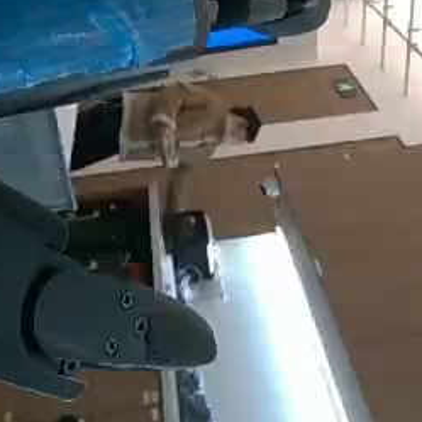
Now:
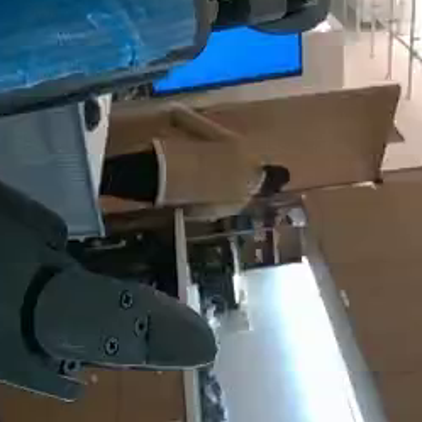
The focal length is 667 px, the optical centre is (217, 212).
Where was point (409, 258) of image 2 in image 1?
[382, 227]
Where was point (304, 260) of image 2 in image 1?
[278, 229]
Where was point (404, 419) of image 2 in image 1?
[377, 386]
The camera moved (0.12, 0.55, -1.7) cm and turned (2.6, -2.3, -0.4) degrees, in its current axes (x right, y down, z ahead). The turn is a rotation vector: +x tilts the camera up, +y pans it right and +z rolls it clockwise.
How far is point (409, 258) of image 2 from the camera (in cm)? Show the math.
Match in image 1: (382, 227)
Lens distortion: small
Without the rotation = (382, 227) rotated by (-2.6, 2.3, 0.4) degrees = (411, 259)
Parallax in x = 411 - 409 = 2 px, too small to triangulate
Depth by eye ≈ 296.3 cm
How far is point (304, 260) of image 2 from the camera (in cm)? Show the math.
Match in image 1: (278, 229)
Lens distortion: small
Without the rotation = (278, 229) rotated by (-2.6, 2.3, 0.4) degrees = (305, 260)
Parallax in x = 305 - 304 = 1 px, too small to triangulate
Depth by eye ≈ 328.0 cm
